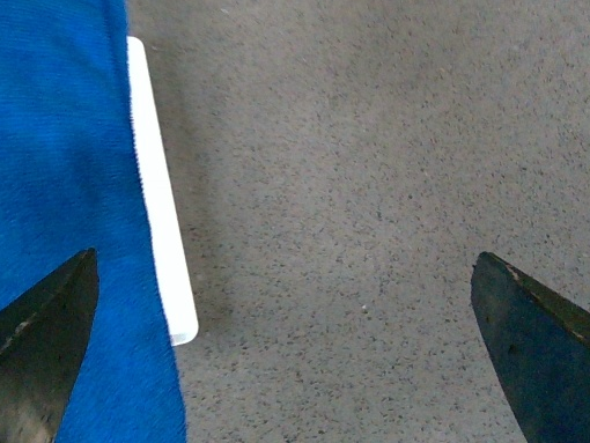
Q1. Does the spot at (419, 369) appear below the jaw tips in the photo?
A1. yes

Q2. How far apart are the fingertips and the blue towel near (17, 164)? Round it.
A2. 14 centimeters

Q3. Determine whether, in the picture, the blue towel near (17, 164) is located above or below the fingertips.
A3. above

